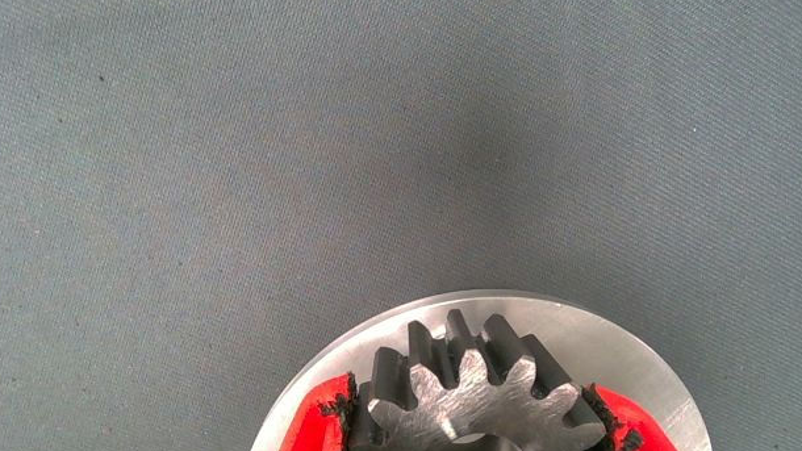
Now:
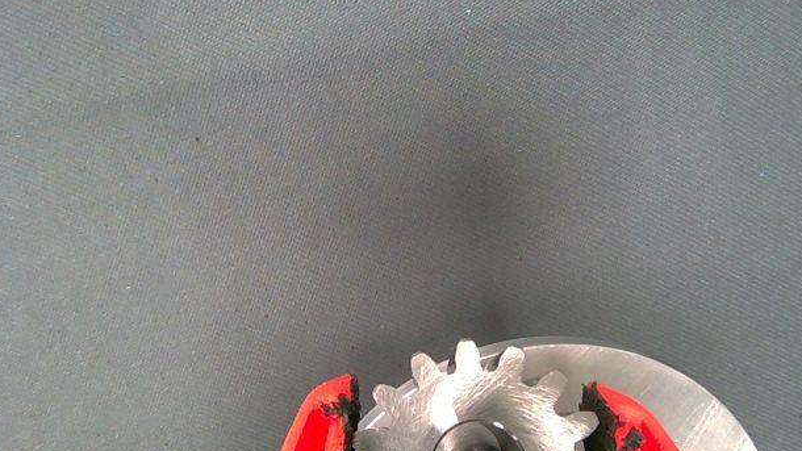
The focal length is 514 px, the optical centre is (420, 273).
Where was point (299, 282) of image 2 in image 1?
[210, 230]
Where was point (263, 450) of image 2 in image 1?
[179, 397]
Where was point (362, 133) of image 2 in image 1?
[271, 79]
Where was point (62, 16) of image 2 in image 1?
out of view
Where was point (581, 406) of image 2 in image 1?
on the gripper
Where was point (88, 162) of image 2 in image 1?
out of view
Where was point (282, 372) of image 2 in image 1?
[195, 321]
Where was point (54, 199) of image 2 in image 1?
out of view
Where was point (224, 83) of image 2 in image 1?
[126, 22]
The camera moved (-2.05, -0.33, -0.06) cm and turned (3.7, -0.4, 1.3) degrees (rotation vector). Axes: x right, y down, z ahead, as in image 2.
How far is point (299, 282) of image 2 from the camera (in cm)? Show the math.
Match in image 1: (210, 230)
Lens distortion: small
Without the rotation = (210, 230) rotated by (-3.7, 0.4, -1.3) degrees = (214, 268)
Parallax in x = 214 − 299 = -85 px
Pixels from centre = 214 − 420 = -206 px
Depth = (focal length × move right − pixels from centre × move ahead) / parallax = (514 × (-2.05) − (-206) × (-0.06)) / (-85) = (-1053.7 − 12.36) / (-85) = -1066.06 / (-85) = 12.5 cm
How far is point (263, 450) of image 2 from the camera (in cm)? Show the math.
Match in image 1: (179, 397)
Lens distortion: small
Without the rotation = (179, 397) rotated by (-3.7, 0.4, -1.3) degrees = (182, 438)
Parallax in x = 182 − 263 = -81 px
Pixels from centre = 182 − 420 = -238 px
Depth = (focal length × move right − pixels from centre × move ahead) / parallax = (514 × (-2.05) − (-238) × (-0.06)) / (-81) = (-1053.7 − 14.28) / (-81) = -1067.98 / (-81) = 13.2 cm
